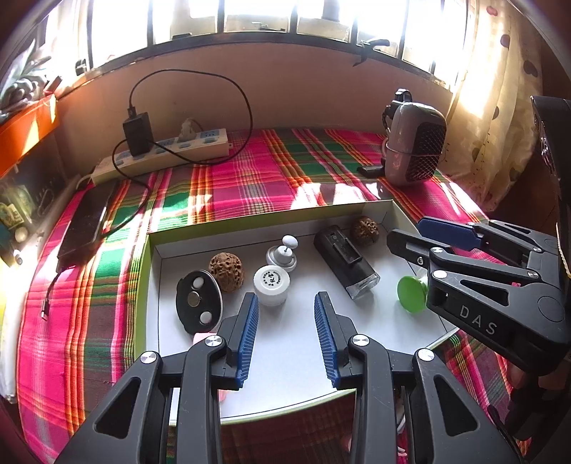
Is the distance from the camera to the power strip near (164, 153) greater than the distance to the small white jar near (271, 284)? (yes/no)
Answer:
Yes
Is the distance from the camera to the black oval disc near (198, 306) greater than the distance to the black rectangular block near (345, 261)? (yes/no)
Answer:
No
Is the distance from the camera to the shallow white tray near (153, 271) greater than the distance to the point at (191, 159)? (yes/no)
Answer:
No
Is the distance from the camera to the point at (164, 175) greater than the distance to the point at (377, 234)? (yes/no)
Answer:
Yes
Along the viewing direction, how far away is the point at (407, 305) in millimeters? Number only.
Answer:
161
In three-dimensional space, how far apart are the small white jar near (271, 284) and the white knobbed stopper near (283, 251) in millimeters? Number only.
Answer:
30
